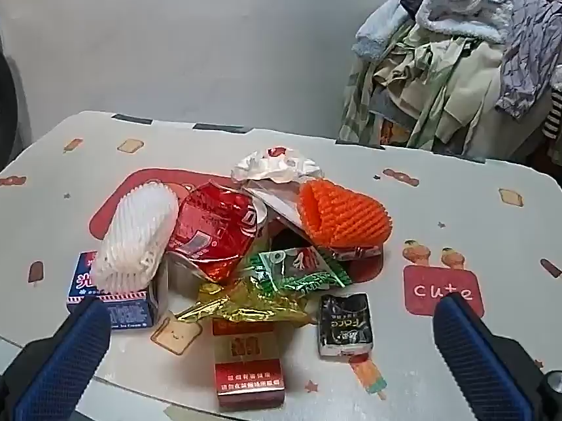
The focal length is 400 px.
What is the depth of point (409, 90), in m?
0.933
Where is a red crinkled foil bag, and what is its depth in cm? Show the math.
Pixel: (214, 233)
Edge pixels: (190, 260), (240, 192)
Size in the image = sqrt((240 - 190)^2 + (260 - 192)^2) = 84 px
Actual size ≈ 8.7 cm
Distance from the camera = focal length * actual size / size in the image = 400 * 8.7 / 84 = 41.4 cm
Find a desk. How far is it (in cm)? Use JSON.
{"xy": [502, 227], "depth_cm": 50.7}
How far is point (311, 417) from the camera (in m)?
0.298
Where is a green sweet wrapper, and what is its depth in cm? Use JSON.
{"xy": [299, 269], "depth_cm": 39.1}
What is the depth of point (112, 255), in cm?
33.9
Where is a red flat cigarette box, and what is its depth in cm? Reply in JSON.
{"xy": [248, 374], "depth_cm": 30.8}
